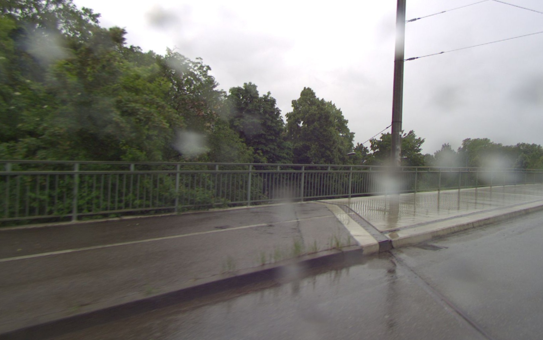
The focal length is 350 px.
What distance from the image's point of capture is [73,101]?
25.5 ft

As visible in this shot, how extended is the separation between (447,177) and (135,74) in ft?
51.0

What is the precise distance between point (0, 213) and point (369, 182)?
11.3 m

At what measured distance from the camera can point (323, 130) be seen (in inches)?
1752

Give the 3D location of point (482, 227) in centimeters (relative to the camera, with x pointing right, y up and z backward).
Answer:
(533, -139, -879)

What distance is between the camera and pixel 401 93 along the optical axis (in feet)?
50.5

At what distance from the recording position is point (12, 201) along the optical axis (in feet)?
22.9

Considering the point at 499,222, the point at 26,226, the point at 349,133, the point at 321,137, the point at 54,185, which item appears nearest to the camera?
the point at 26,226

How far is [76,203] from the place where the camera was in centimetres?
735

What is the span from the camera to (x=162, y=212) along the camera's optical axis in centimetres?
856

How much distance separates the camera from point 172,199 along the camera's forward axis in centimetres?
894

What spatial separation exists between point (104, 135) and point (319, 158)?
3658 centimetres

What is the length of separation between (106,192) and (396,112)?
1229cm

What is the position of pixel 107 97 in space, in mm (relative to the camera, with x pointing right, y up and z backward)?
(-3829, 1629, -8349)

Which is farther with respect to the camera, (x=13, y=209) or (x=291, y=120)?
(x=291, y=120)

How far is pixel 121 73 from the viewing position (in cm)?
965

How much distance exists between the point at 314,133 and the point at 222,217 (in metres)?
37.6

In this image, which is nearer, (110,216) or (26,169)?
(26,169)

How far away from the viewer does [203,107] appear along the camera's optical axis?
14.3 metres

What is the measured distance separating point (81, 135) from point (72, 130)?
379 mm

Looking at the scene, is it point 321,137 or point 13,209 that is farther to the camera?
point 321,137

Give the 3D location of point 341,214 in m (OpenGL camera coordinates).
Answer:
(1.76, -1.08, -8.83)

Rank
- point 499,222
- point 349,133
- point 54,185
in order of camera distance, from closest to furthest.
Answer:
point 54,185 < point 499,222 < point 349,133
